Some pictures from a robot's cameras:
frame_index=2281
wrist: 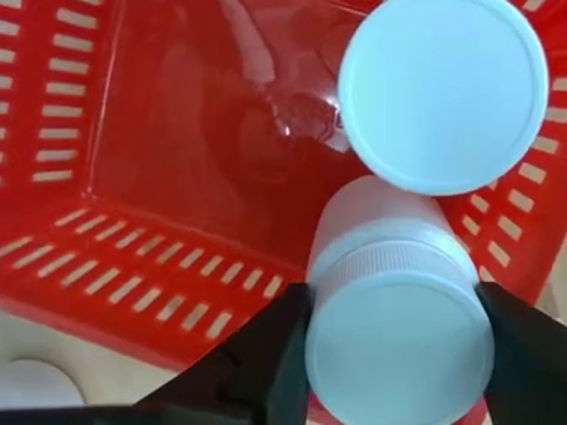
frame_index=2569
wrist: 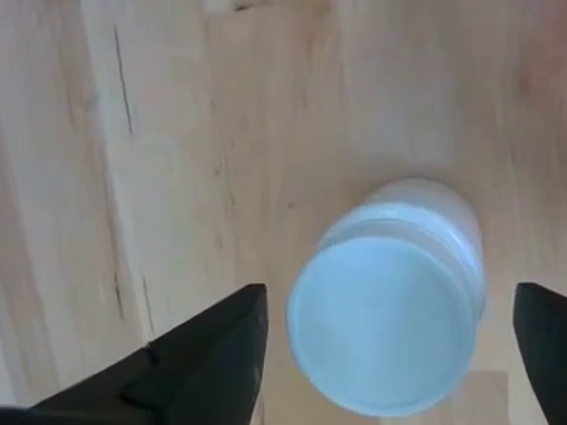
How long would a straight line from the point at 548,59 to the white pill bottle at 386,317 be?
9.4cm
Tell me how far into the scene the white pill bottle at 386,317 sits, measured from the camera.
8.5cm
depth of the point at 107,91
18.3cm
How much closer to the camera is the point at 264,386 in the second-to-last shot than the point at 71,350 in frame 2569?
14.6cm
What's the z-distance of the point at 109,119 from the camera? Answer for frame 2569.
18.5cm
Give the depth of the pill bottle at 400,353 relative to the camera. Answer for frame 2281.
8.6cm
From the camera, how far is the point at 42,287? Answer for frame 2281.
14.0cm
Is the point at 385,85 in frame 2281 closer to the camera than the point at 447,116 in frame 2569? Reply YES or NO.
YES
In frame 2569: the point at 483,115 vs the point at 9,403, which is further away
The point at 9,403
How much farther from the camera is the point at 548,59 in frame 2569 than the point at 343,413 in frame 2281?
3.8cm
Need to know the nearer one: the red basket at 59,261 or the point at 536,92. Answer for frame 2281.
The point at 536,92
